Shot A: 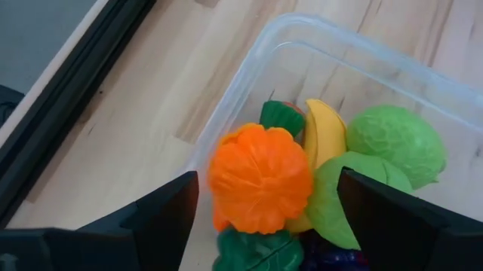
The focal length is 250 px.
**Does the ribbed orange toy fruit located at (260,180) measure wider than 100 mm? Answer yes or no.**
No.

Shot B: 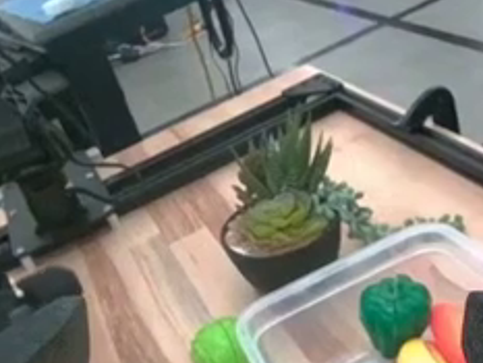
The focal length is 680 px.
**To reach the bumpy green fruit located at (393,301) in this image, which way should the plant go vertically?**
Down.

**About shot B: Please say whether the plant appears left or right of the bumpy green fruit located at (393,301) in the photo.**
Left.

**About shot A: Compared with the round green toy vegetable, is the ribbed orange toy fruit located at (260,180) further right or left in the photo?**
Left.

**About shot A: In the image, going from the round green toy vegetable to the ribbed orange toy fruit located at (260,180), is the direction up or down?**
Down.

